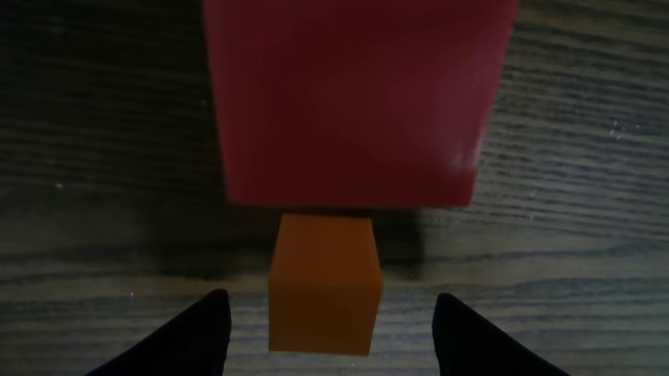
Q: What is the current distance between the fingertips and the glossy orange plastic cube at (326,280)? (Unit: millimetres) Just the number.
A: 29
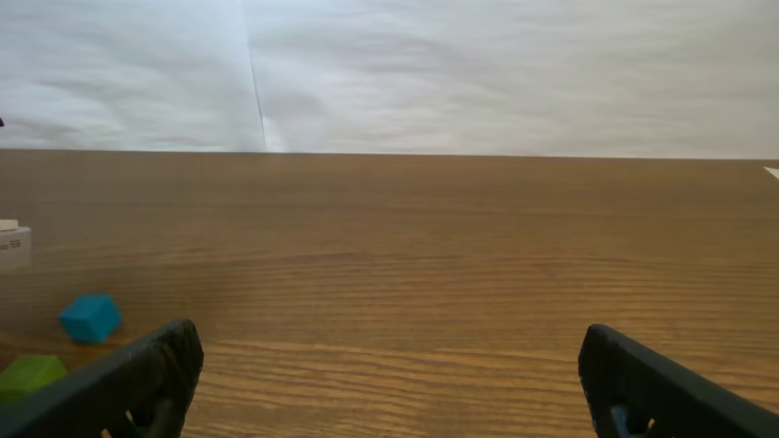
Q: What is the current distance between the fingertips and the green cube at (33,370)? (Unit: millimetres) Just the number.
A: 296
